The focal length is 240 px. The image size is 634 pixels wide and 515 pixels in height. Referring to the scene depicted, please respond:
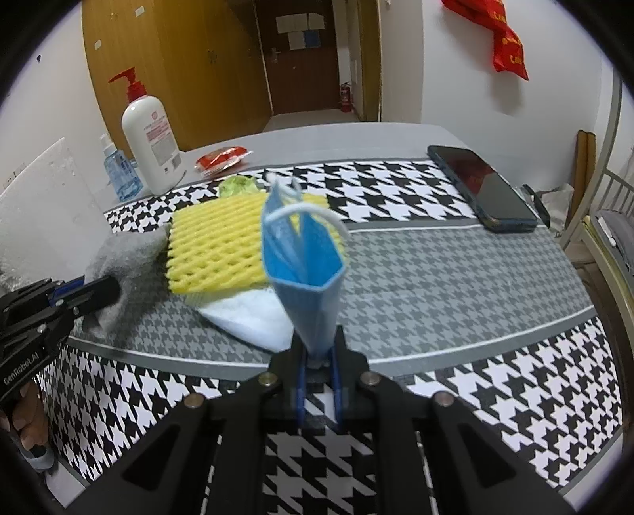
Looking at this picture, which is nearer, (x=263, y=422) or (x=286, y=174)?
(x=263, y=422)

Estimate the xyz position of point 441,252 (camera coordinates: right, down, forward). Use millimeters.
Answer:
(94, -13, 168)

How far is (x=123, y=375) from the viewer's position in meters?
0.12

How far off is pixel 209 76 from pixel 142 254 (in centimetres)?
189.2

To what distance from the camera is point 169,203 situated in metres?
0.26

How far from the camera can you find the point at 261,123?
257.2 cm

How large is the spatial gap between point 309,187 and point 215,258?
0.469ft

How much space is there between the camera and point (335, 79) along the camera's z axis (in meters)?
2.71

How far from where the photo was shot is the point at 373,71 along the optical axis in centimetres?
180.8

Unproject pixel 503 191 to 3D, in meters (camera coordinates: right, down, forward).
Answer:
(0.204, -0.086, 0.198)

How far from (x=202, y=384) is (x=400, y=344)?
0.12 m

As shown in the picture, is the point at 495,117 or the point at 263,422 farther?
the point at 495,117

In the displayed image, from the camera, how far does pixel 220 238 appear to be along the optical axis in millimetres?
133

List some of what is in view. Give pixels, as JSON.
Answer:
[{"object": "blue face mask", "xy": [307, 273]}, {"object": "yellow foam net", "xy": [216, 246]}]

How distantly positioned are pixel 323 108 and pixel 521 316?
386.1 cm

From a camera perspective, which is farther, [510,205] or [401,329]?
[510,205]

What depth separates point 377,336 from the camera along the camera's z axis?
13.3 centimetres

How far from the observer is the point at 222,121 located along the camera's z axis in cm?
154.4
